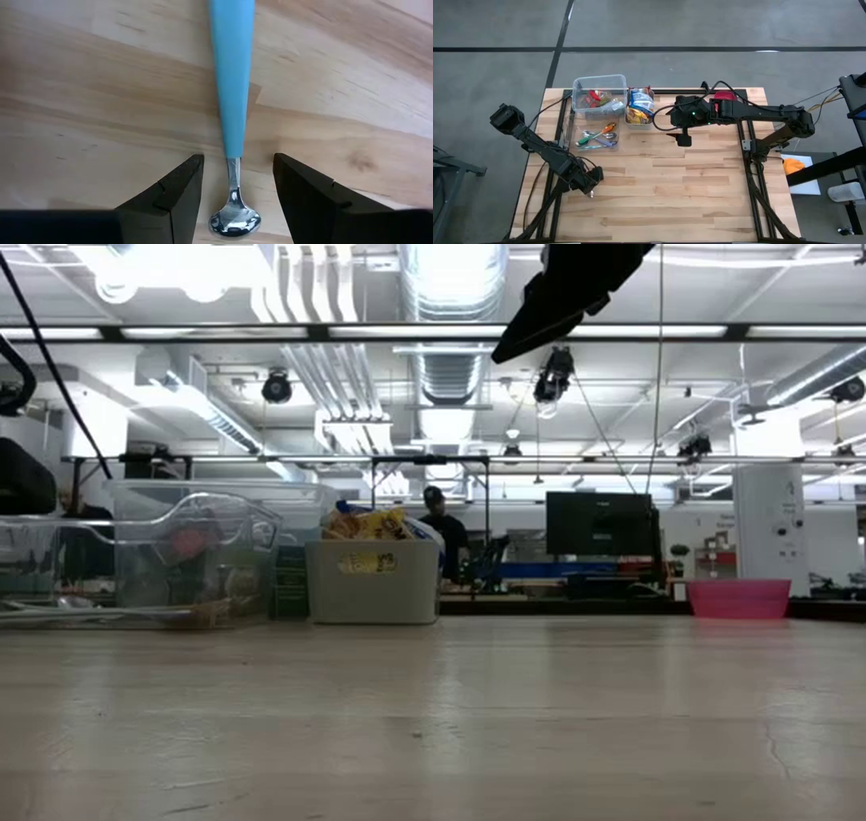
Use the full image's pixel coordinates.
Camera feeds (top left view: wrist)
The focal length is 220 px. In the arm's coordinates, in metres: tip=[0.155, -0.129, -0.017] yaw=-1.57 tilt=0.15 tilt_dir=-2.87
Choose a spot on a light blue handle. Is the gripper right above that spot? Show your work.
Light blue handle: at (232, 68)
Spot straight below the gripper: (239, 162)
Error right in the picture ≈ -0.005 m
Error up in the picture ≈ 0.050 m
Picture right, in the arm's axes = (cos(yaw), sin(yaw)) = (cos(-1.57), sin(-1.57)) = (0.001, -1.000)
Picture up, in the arm's axes = (-sin(yaw), cos(yaw)) = (1.000, 0.001)
Move = error right × picture right + error up × picture up = -0.005 × (0.001, -1.000) + 0.050 × (1.000, 0.001) = (0.050, 0.005) m
New position = tip + move = (0.155, -0.129) + (0.050, 0.005) = (0.205, -0.124) m
Length of the move = √(0.050² + 0.005²) = 0.050 m
Lined up (within 0.02 m)? 0.050 ≥ 0.02, so no
